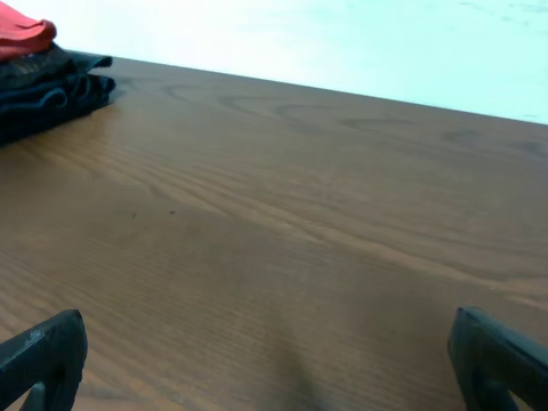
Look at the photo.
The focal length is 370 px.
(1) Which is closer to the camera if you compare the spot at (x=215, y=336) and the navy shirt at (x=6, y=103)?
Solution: the spot at (x=215, y=336)
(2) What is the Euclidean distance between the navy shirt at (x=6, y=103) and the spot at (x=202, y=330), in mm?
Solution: 405 millimeters
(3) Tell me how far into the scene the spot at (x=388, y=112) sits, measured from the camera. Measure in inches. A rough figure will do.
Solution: 22 inches
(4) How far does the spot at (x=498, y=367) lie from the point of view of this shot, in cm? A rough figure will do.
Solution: 8 centimeters
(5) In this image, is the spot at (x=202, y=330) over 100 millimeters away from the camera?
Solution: yes
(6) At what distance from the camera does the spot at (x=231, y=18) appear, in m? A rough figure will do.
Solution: 0.61 meters
